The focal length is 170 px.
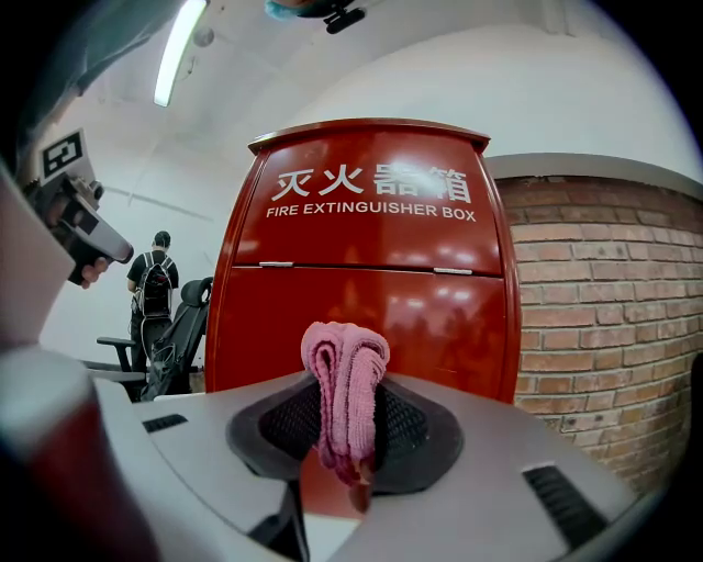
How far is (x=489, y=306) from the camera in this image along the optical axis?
0.406ft

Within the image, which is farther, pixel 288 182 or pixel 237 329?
pixel 288 182

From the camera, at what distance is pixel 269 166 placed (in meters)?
0.182

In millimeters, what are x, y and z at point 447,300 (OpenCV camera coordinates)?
(84, 10, 130)

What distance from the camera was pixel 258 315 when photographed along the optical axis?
0.482ft

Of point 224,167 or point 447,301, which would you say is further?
point 224,167

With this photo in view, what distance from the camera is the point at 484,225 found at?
135 millimetres

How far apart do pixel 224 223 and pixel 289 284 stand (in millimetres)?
2696

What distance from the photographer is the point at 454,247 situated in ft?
0.446

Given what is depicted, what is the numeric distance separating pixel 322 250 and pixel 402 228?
77 mm

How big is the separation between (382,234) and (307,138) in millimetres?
188

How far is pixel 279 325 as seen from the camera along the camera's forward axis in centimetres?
14.3

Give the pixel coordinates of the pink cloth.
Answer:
(345, 384)

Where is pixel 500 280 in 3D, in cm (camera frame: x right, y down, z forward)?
(14.4, -0.8, 12.6)

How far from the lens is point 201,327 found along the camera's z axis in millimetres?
581

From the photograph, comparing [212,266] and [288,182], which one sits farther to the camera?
[212,266]

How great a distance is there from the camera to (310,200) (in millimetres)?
161

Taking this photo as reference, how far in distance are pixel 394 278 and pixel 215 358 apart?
202 millimetres
